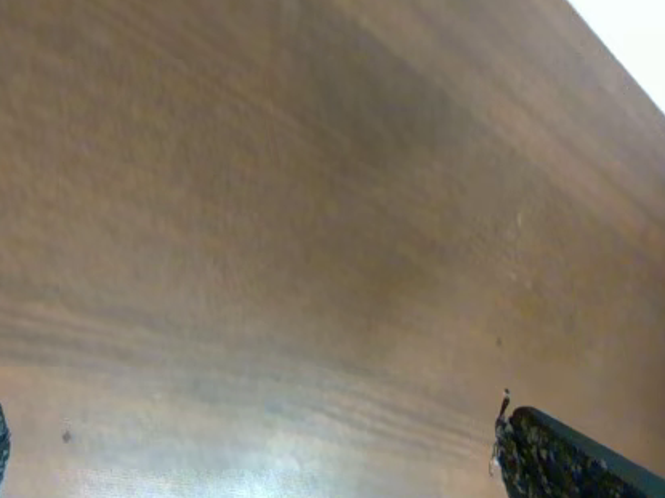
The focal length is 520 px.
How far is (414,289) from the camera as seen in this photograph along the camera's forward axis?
428 mm

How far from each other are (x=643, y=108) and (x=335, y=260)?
429mm

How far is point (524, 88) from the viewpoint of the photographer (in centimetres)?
47.7

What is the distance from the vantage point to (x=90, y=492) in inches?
11.44

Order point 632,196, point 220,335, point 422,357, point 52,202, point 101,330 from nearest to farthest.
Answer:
1. point 52,202
2. point 101,330
3. point 220,335
4. point 422,357
5. point 632,196

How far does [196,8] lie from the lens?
0.291 metres

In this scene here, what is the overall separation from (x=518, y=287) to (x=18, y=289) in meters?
0.422

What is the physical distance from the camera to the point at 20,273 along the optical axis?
0.828 feet

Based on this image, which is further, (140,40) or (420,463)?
(420,463)

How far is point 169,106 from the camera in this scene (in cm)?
28.9

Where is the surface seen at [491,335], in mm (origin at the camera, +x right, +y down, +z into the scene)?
(142, 79, 496)

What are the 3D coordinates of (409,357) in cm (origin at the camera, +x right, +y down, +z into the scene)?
(6.1, 8.9, 43.5)

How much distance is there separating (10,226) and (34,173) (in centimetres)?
3.0

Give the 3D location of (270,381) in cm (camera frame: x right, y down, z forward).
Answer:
(-4.4, 9.2, 35.7)

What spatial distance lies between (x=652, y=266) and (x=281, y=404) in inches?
20.27

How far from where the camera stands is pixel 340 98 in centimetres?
36.0

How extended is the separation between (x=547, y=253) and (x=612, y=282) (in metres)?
0.134

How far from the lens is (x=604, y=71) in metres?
0.547

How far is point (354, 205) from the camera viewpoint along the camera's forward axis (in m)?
0.381

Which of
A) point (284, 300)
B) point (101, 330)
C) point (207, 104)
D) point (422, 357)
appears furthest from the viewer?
point (422, 357)

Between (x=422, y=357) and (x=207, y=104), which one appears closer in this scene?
(x=207, y=104)

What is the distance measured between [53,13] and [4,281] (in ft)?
0.458

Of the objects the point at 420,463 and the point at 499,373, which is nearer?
the point at 420,463
